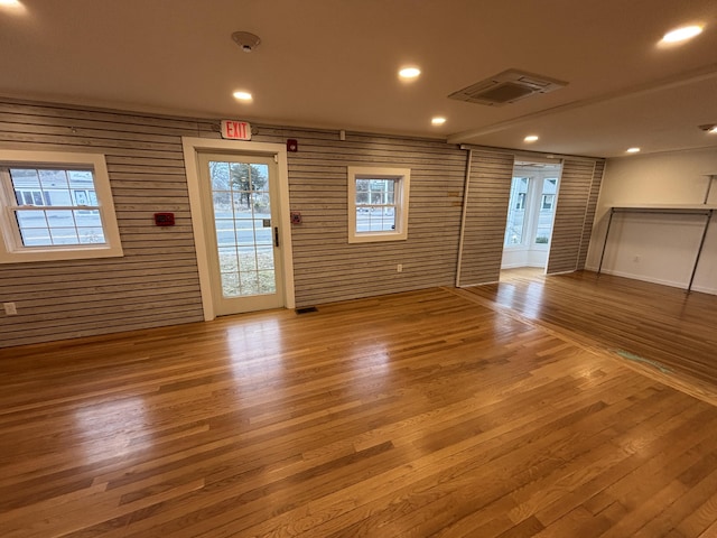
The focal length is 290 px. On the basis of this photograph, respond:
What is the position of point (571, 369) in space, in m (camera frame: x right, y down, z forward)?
(1.92, 0.90, 2.62)

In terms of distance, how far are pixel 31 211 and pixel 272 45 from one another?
2999 millimetres

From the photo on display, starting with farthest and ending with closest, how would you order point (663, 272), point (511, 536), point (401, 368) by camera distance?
point (663, 272), point (401, 368), point (511, 536)

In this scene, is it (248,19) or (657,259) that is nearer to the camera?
(248,19)

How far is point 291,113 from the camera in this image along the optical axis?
3.26m

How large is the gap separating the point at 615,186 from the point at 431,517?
24.2 ft

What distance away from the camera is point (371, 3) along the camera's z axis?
4.68 feet

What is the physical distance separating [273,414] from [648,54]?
3.42m

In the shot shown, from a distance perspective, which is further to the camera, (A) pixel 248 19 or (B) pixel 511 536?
(A) pixel 248 19

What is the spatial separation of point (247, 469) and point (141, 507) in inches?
19.1

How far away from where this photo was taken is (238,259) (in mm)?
3766

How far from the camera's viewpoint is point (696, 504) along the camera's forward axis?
4.74ft

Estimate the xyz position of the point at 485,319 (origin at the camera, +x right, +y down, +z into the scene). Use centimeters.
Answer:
(162, 65, 373)

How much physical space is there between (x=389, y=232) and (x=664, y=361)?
3344 millimetres

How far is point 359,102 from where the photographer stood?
113 inches

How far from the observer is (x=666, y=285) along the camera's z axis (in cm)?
540

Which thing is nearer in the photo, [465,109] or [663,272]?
[465,109]

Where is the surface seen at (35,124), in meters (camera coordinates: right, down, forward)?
(-2.98, -1.33, 2.69)

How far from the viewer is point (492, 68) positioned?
2102 millimetres

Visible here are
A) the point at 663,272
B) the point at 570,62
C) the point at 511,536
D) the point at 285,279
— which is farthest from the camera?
the point at 663,272

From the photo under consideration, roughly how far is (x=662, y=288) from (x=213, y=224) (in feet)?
24.3

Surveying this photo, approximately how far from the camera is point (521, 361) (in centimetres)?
275

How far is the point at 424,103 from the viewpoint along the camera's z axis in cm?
290
